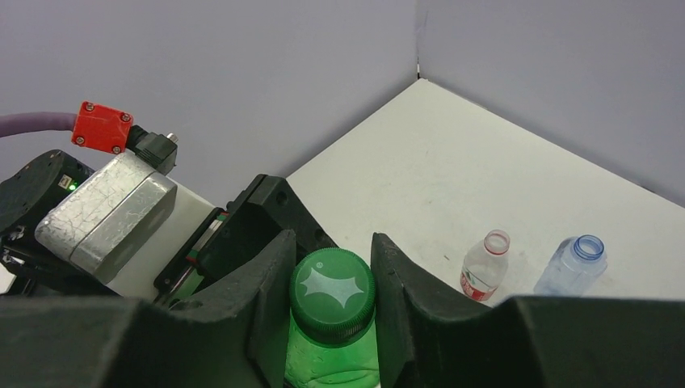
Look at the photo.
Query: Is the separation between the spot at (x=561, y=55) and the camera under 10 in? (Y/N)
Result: N
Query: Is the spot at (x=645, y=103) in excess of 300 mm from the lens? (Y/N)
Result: Y
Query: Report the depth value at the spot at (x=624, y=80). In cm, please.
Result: Roughly 55.4 cm
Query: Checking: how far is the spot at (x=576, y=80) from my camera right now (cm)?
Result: Roughly 61.6 cm
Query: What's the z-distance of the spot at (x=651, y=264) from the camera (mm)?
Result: Roughly 558 mm
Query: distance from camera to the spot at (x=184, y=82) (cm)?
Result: Roughly 56.8 cm
